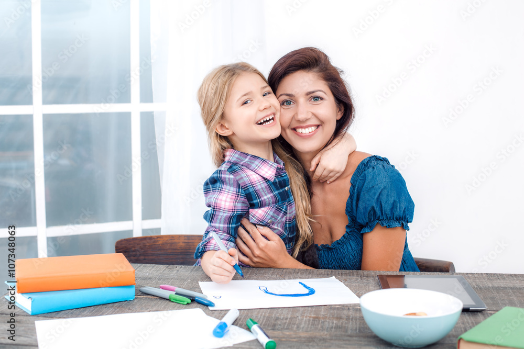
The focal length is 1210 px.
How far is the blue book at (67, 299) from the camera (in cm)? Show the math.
Edges: (15, 304), (135, 296)
Real size parallel to the image plane ≈ 23.5 cm
Size in the image = √((135 − 15)² + (304 − 296)²) = 120 px
Depth = focal length × real size / size in the image = 1210 × 23.5 / 120 = 237.0 cm
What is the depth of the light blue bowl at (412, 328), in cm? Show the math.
Edges: (361, 309), (462, 309)
Real size parallel to the image plane ≈ 18.4 cm
Size in the image = 462 − 361 = 101 px
Depth = focal length × real size / size in the image = 1210 × 18.4 / 101 = 220.4 cm
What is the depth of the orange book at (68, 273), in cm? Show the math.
Edges: (15, 277), (134, 269)
Real size parallel to the image plane ≈ 23.7 cm
Size in the image = √((134 − 15)² + (277 − 269)²) = 119 px
Depth = focal length × real size / size in the image = 1210 × 23.7 / 119 = 241.0 cm
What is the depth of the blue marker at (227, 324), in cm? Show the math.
Edges: (237, 309), (215, 337)
Real size parallel to the image plane ≈ 6.6 cm
Size in the image = √((237 − 215)² + (337 − 309)²) = 36 px
Depth = focal length × real size / size in the image = 1210 × 6.6 / 36 = 221.8 cm
